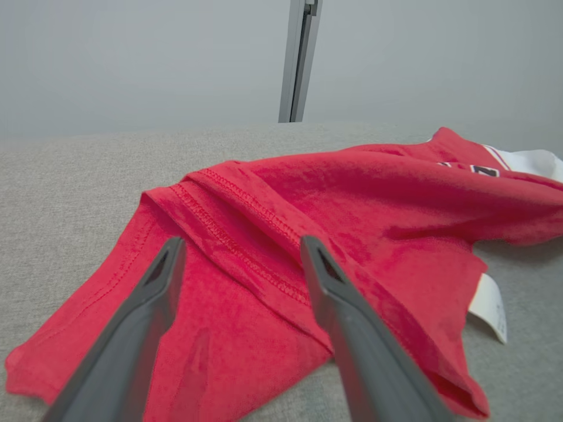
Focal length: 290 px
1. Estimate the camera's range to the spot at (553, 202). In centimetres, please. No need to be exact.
Approximately 18 cm.
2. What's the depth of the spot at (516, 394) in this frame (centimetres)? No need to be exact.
Approximately 14 cm.
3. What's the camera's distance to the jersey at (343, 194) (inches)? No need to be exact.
Approximately 7 in.
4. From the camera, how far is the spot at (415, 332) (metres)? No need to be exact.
Approximately 0.14 m.
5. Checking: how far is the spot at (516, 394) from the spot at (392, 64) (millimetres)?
Approximately 725 mm.
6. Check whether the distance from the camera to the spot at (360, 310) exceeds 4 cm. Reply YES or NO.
YES.
